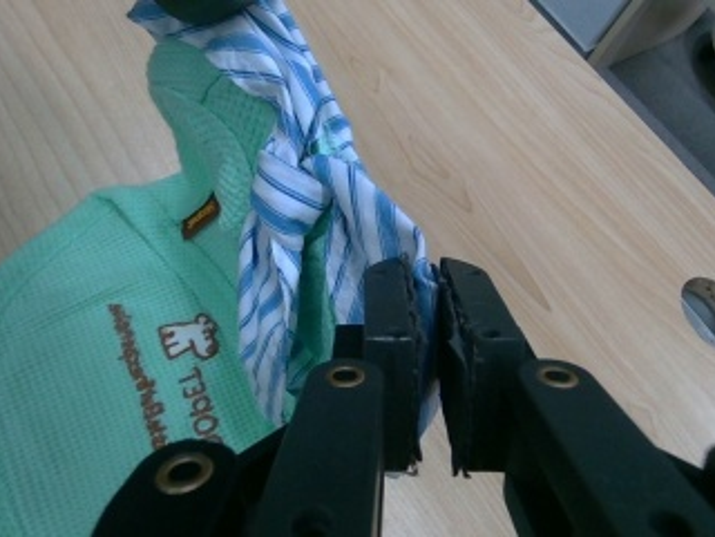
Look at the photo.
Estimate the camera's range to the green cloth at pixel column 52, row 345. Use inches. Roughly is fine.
That's 8 inches.
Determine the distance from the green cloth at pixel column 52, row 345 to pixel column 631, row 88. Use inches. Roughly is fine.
roughly 59 inches
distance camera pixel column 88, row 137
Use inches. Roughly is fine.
It's about 10 inches away.
